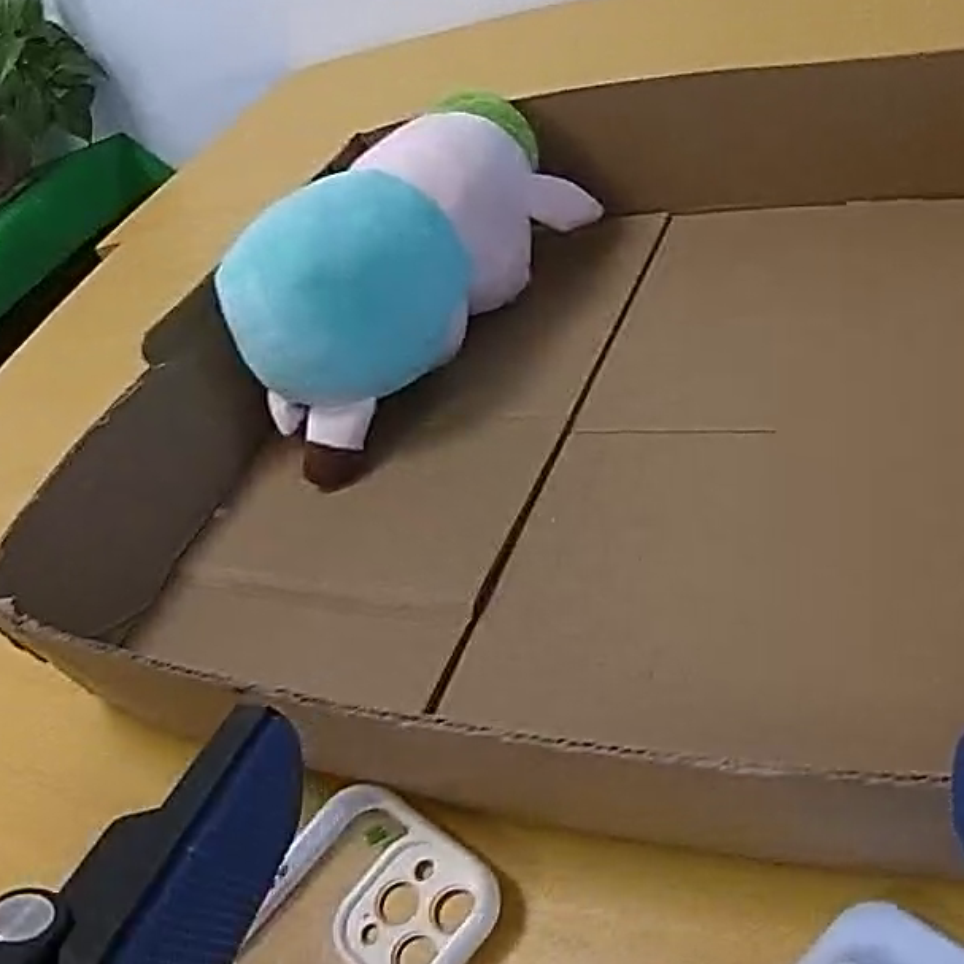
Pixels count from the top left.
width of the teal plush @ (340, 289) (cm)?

~10.7 cm.

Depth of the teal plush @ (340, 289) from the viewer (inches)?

~15.0 in.

